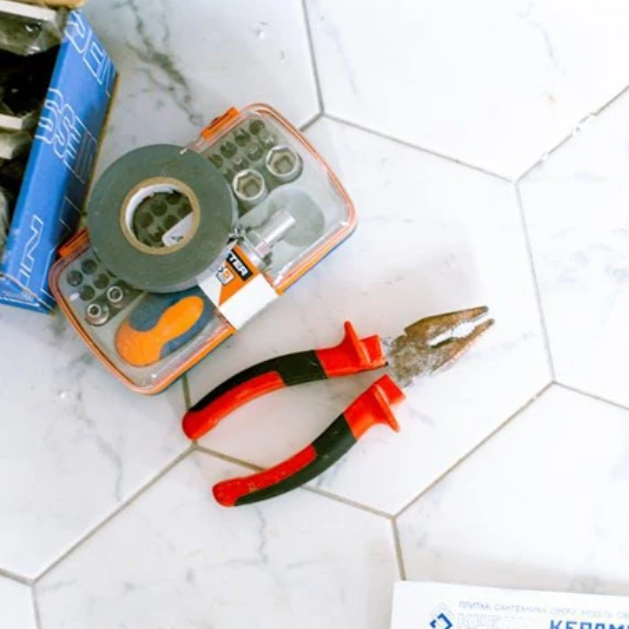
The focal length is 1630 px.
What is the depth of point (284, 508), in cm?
91.0
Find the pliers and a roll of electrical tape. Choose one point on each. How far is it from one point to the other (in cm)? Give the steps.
Pliers: pixel (335, 364), depth ≈ 89.0 cm
Roll of electrical tape: pixel (156, 234), depth ≈ 87.9 cm
Offset in the image plane ≈ 11.8 cm
Depth offset = 89.0 - 87.9 = 1.1 cm
Distance = √(offset in the image plane² + depth offset²) = √(11.8² + 1.1²) = 11.9 cm
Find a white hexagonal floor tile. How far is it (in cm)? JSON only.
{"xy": [382, 296], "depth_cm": 93.0}
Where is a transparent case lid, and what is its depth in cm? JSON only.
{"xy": [263, 235], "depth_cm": 88.9}
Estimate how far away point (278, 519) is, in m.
0.91
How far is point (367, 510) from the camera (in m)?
0.91
